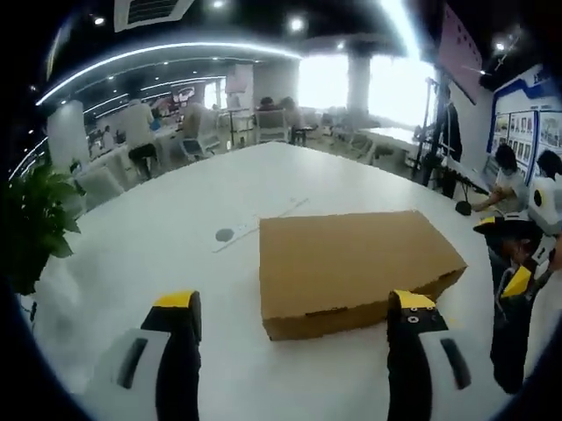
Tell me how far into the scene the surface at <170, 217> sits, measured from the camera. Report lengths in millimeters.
Roughly 423 mm from the viewpoint.
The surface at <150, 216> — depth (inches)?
Depth: 16.7 in.
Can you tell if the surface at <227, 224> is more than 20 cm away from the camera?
yes
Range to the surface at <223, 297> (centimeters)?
Maybe 25.4 cm.
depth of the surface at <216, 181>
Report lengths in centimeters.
Its depth is about 59.8 cm.
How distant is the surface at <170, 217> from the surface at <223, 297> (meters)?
About 0.301 m, straight-line.
